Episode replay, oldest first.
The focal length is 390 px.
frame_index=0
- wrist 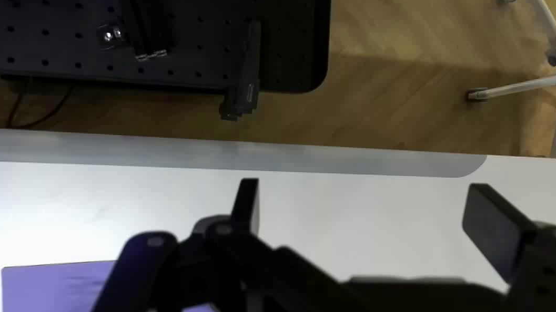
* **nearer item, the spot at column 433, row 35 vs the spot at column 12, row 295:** spot at column 12, row 295
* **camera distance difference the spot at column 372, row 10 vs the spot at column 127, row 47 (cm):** 98.5
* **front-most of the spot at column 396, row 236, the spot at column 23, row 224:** spot at column 23, row 224
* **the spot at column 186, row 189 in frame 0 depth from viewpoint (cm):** 47.2
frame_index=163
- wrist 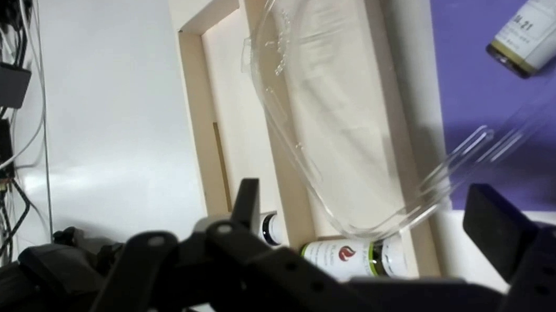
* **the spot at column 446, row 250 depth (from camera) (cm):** 21.0
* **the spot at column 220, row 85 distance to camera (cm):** 33.9
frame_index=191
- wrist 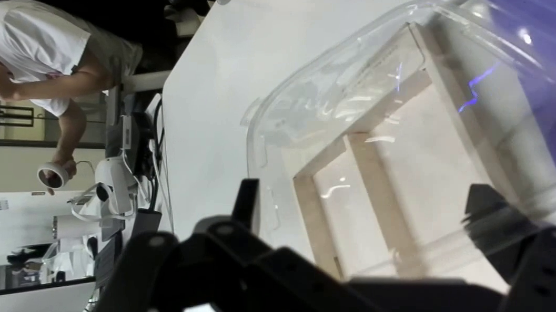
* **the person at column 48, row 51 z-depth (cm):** 127.6
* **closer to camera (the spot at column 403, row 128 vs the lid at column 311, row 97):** spot at column 403, row 128
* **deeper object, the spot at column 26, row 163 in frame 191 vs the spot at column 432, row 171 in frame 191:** spot at column 26, row 163 in frame 191
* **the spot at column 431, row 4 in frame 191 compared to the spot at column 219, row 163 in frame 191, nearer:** spot at column 431, row 4 in frame 191
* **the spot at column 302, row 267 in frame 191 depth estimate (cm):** 9.2
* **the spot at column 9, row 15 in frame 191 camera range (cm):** 121.1
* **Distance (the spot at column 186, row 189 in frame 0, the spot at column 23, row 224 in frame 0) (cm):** 17.6
